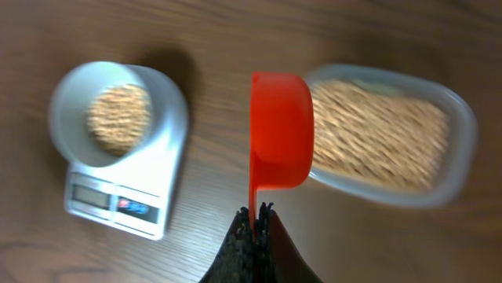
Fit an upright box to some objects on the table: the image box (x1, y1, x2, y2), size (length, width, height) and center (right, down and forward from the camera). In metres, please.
- clear plastic container: [305, 64, 477, 208]; [0.203, 0.122, 0.073]; [0.152, 0.001, 0.275] m

